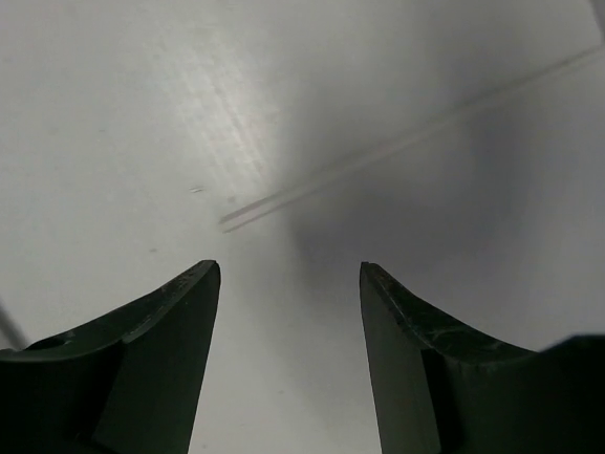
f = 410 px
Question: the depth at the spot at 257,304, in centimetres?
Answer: 23.5 centimetres

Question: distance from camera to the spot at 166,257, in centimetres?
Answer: 23.0 centimetres

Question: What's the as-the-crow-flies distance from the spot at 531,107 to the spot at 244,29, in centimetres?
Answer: 14.0 centimetres

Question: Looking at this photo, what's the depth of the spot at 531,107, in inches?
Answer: 7.6 inches

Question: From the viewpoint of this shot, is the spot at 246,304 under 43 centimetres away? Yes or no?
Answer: yes

